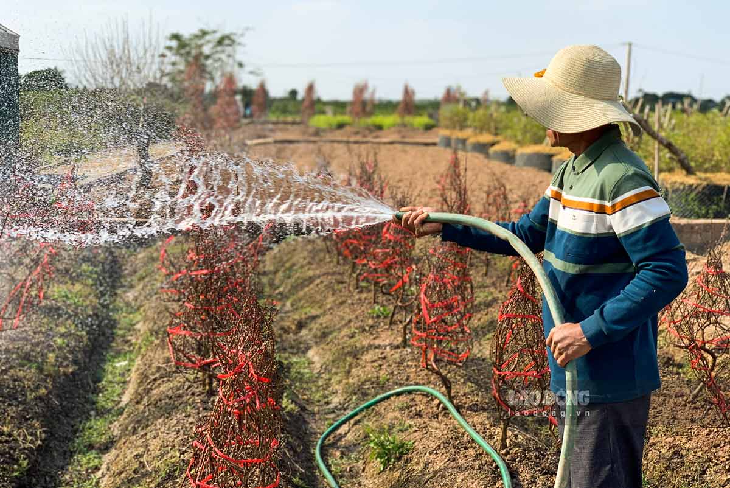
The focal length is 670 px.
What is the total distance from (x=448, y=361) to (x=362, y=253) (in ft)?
6.89

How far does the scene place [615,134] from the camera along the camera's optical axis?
2.25m

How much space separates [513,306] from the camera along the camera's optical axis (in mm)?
3480

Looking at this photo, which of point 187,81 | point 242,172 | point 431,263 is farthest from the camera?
point 187,81

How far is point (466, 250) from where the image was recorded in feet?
18.4

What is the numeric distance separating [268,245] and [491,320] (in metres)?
3.09

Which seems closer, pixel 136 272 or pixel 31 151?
pixel 31 151

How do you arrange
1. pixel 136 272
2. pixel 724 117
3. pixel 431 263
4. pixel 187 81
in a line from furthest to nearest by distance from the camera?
pixel 187 81 > pixel 724 117 > pixel 136 272 > pixel 431 263

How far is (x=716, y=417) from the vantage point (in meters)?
3.89

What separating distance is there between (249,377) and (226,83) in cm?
1876

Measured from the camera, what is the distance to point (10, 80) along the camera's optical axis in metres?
4.48

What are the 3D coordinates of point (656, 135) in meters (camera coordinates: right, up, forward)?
(3.09, 1.14, 7.11)

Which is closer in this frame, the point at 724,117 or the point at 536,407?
the point at 536,407

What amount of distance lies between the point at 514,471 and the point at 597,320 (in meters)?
1.71

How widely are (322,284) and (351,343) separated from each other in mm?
1666

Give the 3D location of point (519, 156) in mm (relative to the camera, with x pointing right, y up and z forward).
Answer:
(3060, 1744, 13320)

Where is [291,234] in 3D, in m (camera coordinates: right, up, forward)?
(-0.65, 0.08, 5.94)

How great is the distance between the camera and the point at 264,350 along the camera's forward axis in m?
3.12

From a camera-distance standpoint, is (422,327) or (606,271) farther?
(422,327)

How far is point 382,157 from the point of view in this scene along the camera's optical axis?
17.3 metres

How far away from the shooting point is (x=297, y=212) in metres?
4.43

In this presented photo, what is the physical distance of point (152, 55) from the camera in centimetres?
1279

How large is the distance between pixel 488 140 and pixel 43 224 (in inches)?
507
